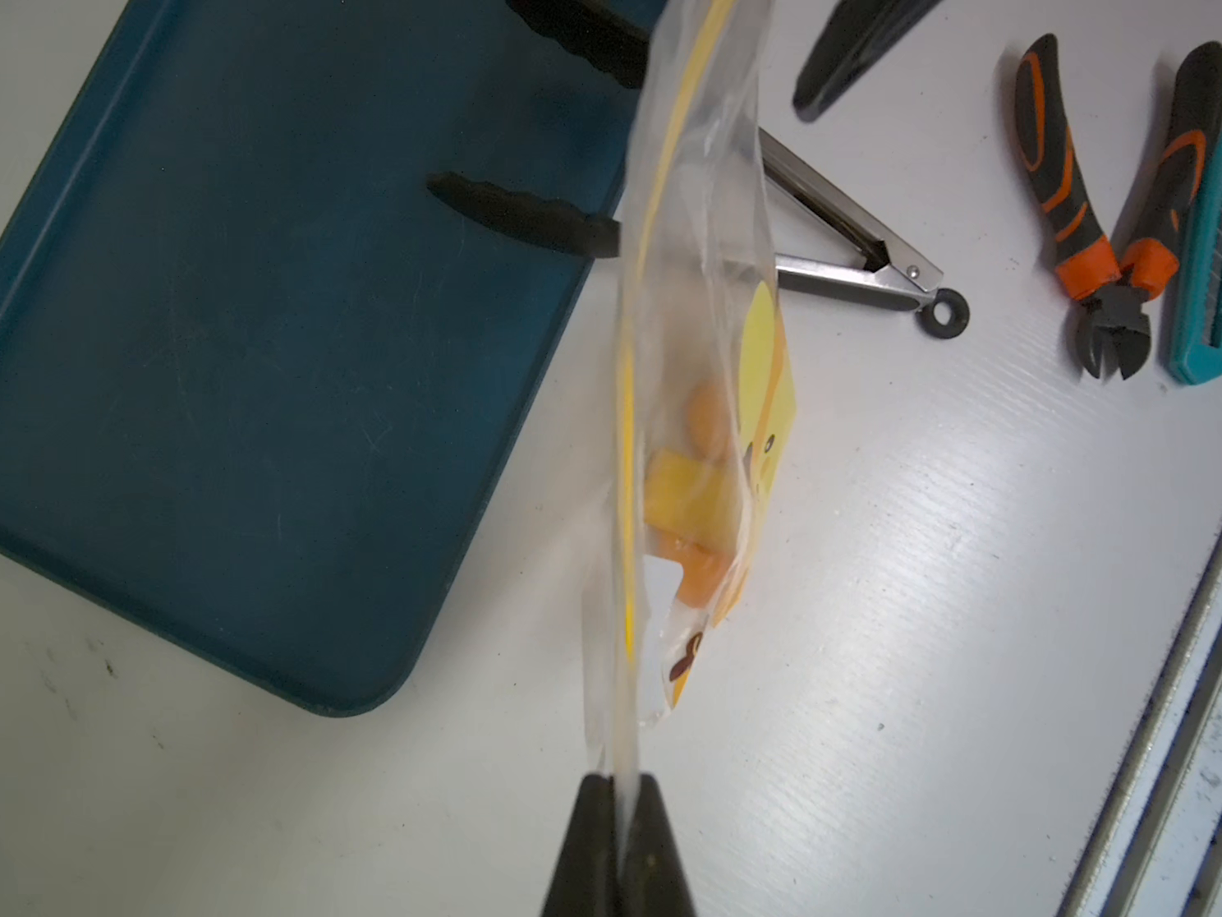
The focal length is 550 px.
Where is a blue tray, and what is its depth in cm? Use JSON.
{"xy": [225, 395], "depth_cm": 26.5}
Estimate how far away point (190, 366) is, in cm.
26.7
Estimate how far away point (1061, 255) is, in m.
0.26
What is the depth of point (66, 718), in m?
0.26
